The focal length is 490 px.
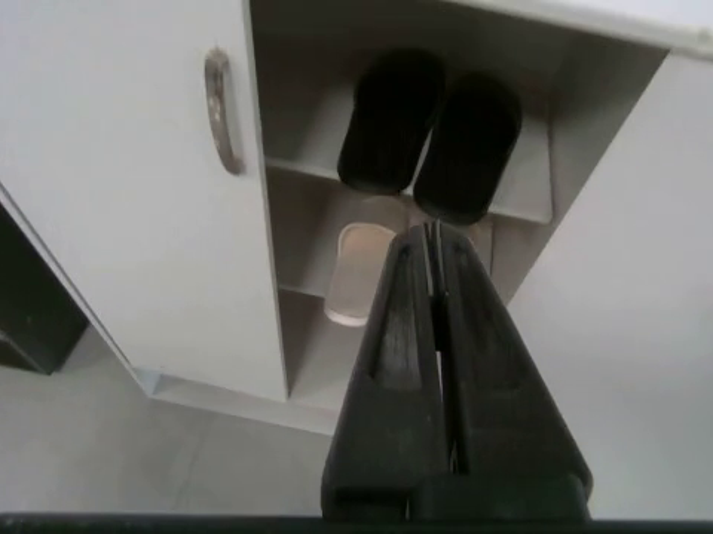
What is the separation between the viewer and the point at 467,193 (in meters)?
0.422

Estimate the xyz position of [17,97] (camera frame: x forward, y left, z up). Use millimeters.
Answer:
(436, 288, 145)

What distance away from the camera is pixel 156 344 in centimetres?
77.3

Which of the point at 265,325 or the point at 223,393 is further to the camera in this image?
the point at 223,393

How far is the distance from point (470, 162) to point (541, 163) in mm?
81

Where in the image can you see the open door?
(709, 297)

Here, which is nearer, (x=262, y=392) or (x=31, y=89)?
(x=31, y=89)

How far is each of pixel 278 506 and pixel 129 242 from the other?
18.83 inches

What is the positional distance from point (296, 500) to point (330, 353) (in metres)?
0.240

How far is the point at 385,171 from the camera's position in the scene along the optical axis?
439 millimetres

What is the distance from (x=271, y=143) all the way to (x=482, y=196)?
217 millimetres

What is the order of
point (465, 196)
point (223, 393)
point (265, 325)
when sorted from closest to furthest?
1. point (465, 196)
2. point (265, 325)
3. point (223, 393)

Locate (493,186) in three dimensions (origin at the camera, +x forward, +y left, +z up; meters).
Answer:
(0.424, -0.123, 0.072)

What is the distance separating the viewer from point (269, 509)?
2.546ft

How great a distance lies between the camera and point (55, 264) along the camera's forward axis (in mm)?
656

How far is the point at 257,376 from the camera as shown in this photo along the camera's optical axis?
75.0 centimetres

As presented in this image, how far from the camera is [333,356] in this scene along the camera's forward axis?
2.601 ft

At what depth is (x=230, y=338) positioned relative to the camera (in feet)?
2.241
